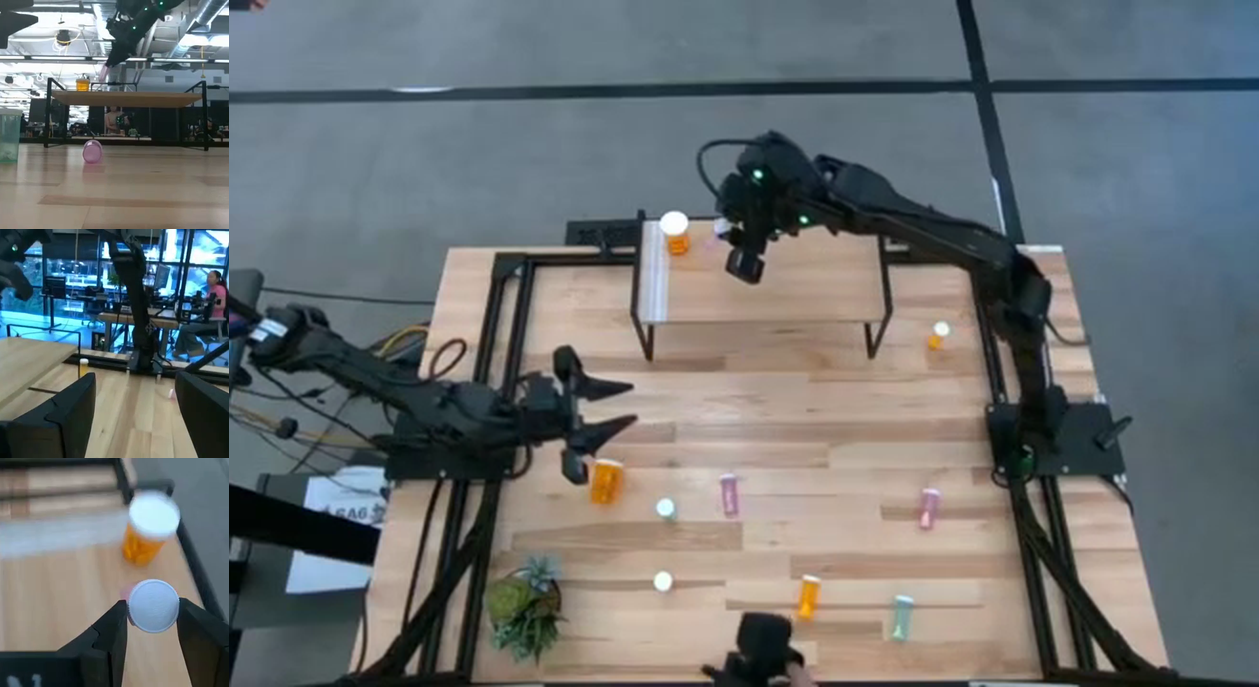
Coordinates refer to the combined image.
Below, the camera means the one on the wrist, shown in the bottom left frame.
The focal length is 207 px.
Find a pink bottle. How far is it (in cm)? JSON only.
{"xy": [152, 605], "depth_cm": 9.9}
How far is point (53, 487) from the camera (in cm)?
42.2
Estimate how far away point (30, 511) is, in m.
0.391
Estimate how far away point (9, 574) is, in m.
0.196
